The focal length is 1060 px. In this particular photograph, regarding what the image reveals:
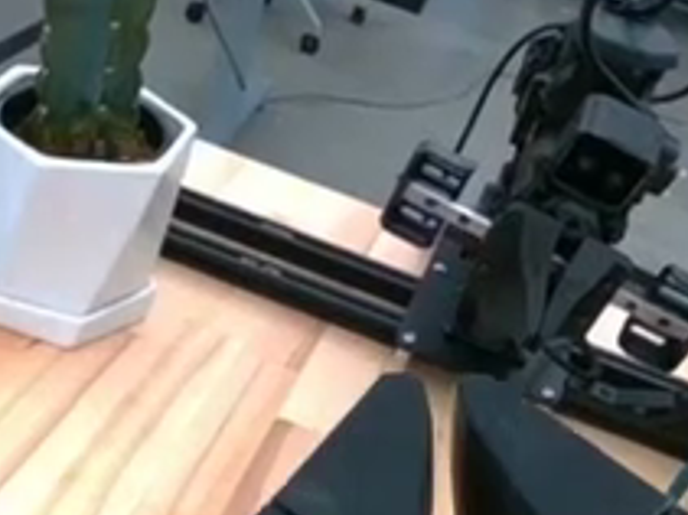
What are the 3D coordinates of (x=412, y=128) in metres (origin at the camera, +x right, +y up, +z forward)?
(0.196, 0.367, 3.008)

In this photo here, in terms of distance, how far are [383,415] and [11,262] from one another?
616 millimetres

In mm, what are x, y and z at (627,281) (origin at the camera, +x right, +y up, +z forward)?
(152, -13, 565)

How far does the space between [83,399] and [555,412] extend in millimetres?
336

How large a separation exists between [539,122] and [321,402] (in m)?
0.24

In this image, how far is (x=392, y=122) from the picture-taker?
2.99 m

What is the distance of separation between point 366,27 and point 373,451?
3517mm

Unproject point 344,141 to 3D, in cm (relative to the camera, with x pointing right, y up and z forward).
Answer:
(0.1, 30.9, 281.9)

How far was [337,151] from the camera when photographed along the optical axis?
2.78 meters

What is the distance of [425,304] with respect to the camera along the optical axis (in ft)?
2.60

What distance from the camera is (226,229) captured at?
33.11 inches

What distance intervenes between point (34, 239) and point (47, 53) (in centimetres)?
11.4

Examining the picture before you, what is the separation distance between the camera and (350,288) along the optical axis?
2.694 feet

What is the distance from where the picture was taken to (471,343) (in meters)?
0.77

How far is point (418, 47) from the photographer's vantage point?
349.9 centimetres

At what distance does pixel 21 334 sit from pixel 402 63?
277.2cm

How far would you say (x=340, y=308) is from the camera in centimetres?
79.6

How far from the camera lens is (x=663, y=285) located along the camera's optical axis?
1.853 ft
